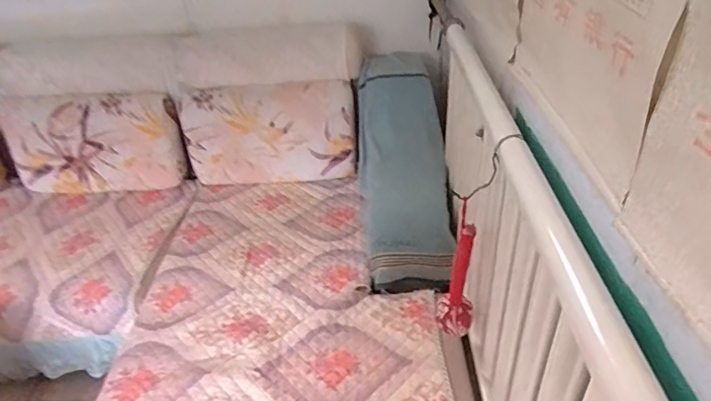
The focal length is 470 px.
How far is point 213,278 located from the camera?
4.050 feet

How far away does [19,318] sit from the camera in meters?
1.23

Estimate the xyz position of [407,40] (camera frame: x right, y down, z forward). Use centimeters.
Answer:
(20.4, -62.5, 184.4)

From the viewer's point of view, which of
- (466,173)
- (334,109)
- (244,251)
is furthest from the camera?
(334,109)

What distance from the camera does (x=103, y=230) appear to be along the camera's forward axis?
141.7 centimetres

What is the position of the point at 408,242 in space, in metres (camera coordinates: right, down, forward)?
(0.132, 0.104, 1.177)

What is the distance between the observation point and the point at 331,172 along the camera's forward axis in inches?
61.27

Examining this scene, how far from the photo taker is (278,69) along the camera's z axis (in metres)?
1.70

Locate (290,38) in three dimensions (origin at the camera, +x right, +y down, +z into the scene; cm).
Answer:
(-23.1, -57.7, 167.6)

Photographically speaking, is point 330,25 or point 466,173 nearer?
point 466,173

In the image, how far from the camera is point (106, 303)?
1224 mm

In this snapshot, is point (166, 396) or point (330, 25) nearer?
point (166, 396)

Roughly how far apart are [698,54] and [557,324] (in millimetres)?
313

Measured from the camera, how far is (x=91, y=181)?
1.59 meters

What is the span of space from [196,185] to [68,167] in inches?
19.17

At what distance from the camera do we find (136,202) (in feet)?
5.04

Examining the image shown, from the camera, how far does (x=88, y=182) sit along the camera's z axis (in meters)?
1.59

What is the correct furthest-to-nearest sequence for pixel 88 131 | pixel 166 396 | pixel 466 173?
pixel 88 131, pixel 466 173, pixel 166 396

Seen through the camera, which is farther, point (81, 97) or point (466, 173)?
point (81, 97)

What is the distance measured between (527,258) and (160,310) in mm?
914

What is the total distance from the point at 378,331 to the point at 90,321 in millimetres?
760

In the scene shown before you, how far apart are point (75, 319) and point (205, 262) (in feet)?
1.17

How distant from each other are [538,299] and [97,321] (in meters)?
1.13
